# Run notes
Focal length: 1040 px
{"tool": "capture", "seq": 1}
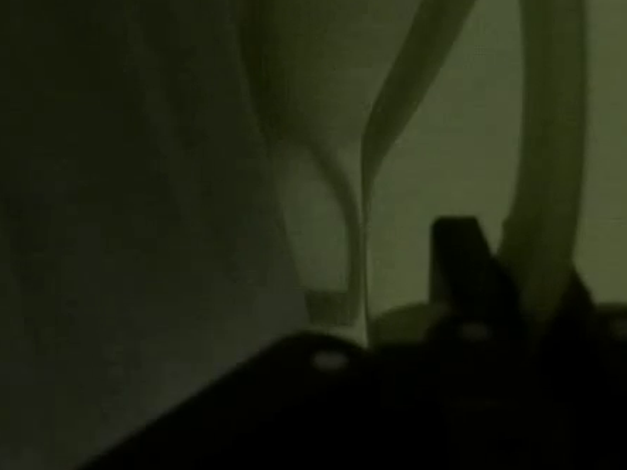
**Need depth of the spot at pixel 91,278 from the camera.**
approximately 43.0 cm

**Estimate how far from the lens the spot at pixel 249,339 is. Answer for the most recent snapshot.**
approximately 50.7 cm

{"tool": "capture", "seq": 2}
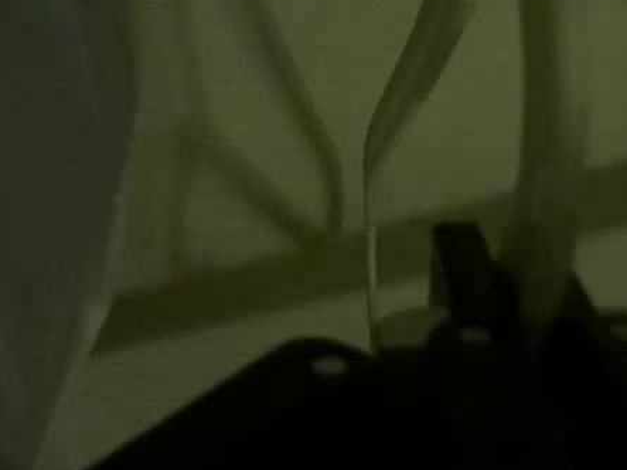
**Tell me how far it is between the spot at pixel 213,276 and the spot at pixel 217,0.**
approximately 16.2 cm

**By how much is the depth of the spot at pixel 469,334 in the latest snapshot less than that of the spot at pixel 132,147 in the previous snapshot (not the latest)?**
33.4 cm

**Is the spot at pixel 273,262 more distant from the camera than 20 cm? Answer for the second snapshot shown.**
yes

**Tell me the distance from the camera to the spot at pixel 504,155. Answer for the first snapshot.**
approximately 49.5 cm

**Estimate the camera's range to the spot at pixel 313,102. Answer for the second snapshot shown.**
approximately 52.0 cm

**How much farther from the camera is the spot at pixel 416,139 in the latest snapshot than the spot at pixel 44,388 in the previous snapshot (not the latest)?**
12.6 cm

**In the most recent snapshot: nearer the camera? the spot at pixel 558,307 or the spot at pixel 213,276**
the spot at pixel 558,307

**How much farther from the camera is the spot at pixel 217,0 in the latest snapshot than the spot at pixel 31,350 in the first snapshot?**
10.3 cm

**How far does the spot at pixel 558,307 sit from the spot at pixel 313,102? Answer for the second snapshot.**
approximately 39.0 cm

